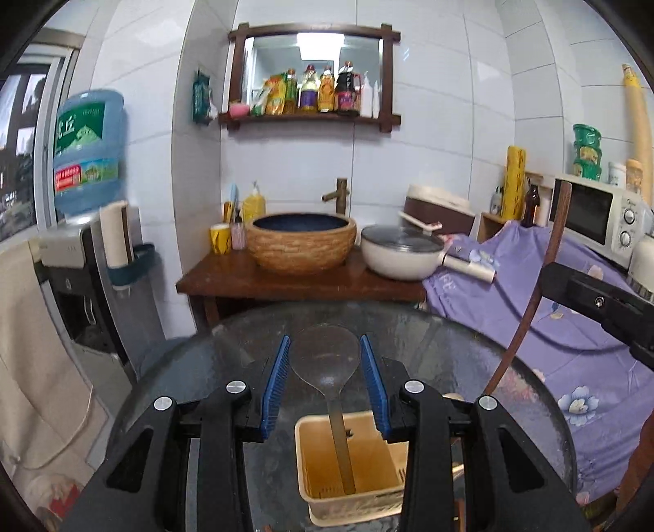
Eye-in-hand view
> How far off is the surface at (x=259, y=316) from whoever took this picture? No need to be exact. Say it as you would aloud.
five hundred seventy-six millimetres
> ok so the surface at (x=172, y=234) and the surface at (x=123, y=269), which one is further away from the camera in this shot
the surface at (x=172, y=234)
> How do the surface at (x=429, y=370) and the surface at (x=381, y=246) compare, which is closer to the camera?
the surface at (x=429, y=370)
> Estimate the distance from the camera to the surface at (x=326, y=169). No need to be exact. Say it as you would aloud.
one thousand eighteen millimetres
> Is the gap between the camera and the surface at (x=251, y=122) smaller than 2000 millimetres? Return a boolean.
true
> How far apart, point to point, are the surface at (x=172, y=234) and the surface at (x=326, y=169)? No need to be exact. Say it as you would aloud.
six hundred seventy-seven millimetres
